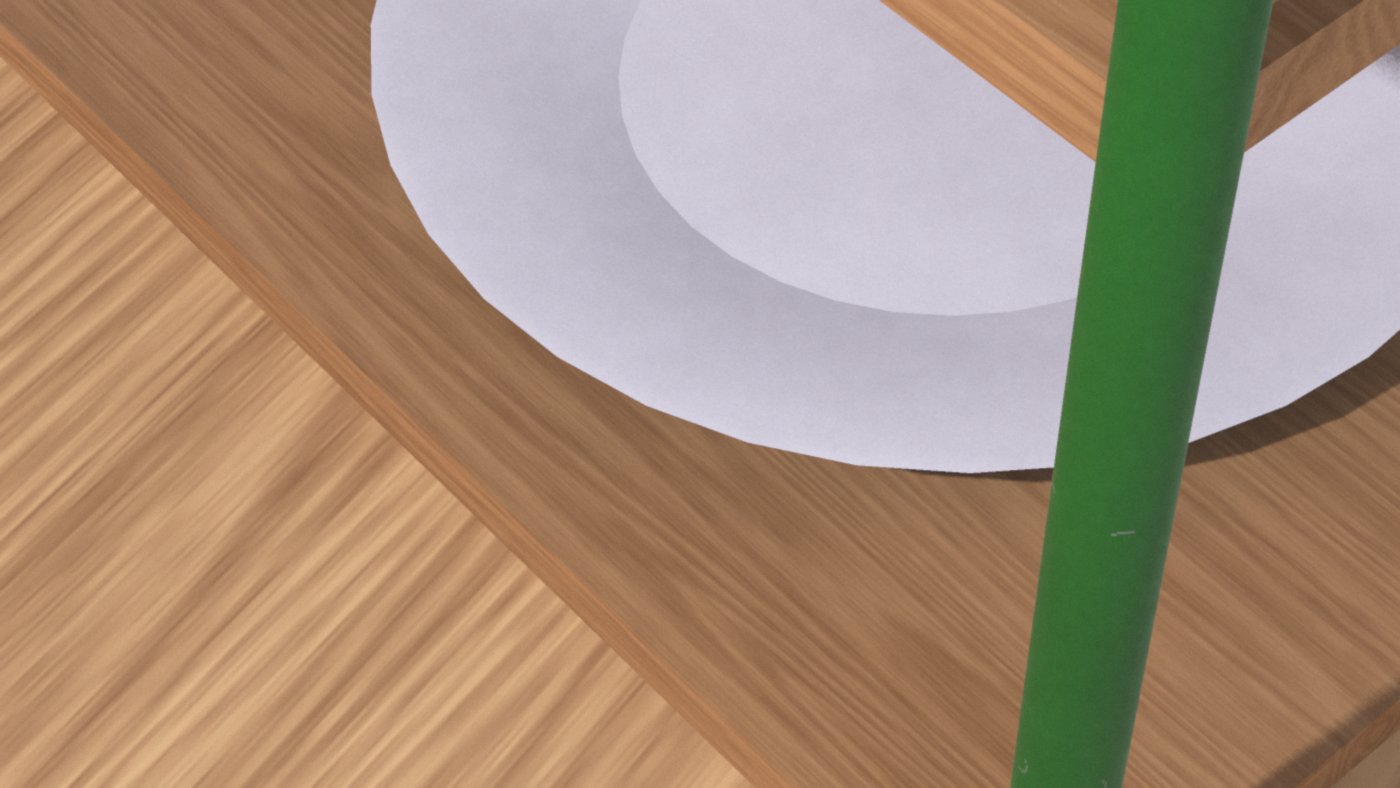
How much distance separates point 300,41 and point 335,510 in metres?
0.096

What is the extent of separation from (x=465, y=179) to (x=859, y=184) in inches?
2.54

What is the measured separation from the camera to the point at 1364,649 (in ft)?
1.395

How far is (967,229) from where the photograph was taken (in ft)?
1.553

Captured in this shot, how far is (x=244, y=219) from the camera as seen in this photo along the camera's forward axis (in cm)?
48.1

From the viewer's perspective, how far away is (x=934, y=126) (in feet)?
1.602

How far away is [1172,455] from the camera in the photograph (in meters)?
0.290

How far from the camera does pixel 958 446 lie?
430mm

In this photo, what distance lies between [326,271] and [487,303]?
27 millimetres

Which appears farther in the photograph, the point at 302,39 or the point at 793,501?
the point at 302,39

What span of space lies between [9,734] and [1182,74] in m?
0.243

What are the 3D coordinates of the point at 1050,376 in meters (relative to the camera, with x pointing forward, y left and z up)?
(0.444, -0.053, 0.003)

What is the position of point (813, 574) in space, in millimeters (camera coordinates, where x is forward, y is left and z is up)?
(435, -17, -27)

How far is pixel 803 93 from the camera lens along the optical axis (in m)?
0.493

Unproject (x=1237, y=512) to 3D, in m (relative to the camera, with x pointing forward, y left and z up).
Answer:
(0.441, -0.081, -0.018)

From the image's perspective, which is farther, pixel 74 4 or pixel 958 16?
pixel 74 4

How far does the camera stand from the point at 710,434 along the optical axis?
0.452 meters

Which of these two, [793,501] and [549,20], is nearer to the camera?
[793,501]

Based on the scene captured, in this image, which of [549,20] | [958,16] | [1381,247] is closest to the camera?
[958,16]

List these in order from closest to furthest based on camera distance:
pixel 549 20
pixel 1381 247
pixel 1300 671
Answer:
pixel 1300 671, pixel 1381 247, pixel 549 20

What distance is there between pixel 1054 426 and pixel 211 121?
0.157 meters

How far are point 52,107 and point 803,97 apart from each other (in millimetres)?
132

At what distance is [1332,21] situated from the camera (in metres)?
0.271
